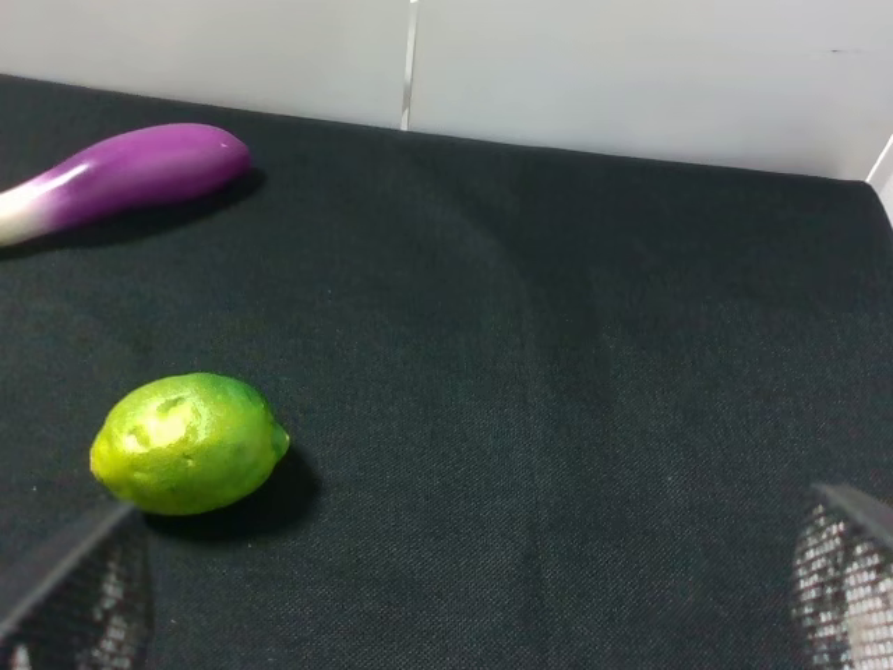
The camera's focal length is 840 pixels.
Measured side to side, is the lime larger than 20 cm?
no
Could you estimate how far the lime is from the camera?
Its depth is about 33.4 cm.
